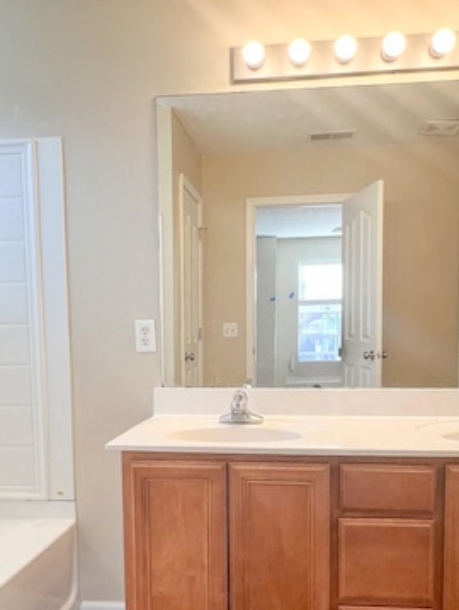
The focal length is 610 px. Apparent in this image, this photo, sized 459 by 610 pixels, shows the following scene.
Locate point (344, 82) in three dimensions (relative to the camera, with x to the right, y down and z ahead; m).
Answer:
(0.41, -0.76, 2.25)

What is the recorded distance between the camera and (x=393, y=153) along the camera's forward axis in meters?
2.26

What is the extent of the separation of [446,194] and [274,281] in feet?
2.24

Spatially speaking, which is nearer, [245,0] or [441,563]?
[441,563]

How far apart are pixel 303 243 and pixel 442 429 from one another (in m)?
0.82

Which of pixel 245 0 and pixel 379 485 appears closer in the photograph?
pixel 379 485

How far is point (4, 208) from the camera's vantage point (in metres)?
2.40

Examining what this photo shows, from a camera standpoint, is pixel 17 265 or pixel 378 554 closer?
pixel 378 554

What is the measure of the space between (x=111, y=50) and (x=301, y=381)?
1.40 meters

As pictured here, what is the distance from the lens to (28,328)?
2.37 m

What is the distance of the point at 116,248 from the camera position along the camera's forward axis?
2.35 meters

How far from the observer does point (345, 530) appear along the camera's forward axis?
1.68m

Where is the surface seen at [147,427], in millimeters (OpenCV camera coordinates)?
(-282, 433, 2072)

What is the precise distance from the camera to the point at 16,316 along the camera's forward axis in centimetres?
238

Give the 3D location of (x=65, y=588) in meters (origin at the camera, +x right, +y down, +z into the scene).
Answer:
(-0.62, 1.09, 2.21)

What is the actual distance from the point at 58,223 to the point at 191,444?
3.53 ft

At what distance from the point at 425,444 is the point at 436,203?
0.93 meters

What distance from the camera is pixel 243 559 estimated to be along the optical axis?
67.3 inches

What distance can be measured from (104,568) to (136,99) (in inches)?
70.3

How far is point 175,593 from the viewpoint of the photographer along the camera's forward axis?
68.4 inches

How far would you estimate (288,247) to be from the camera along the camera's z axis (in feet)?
7.54
